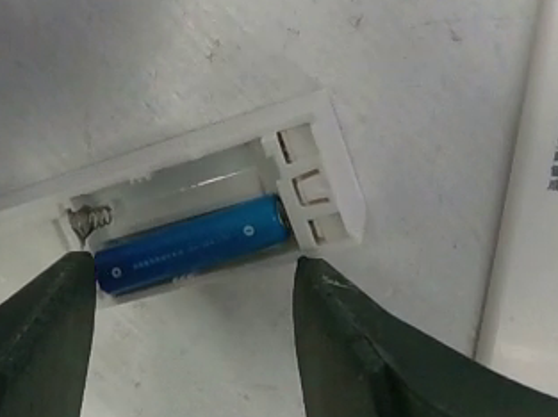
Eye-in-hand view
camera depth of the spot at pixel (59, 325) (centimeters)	11.2
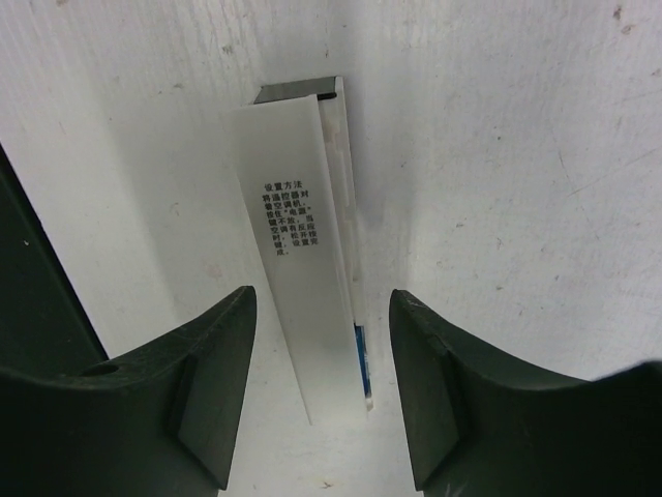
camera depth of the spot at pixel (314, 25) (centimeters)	12.7
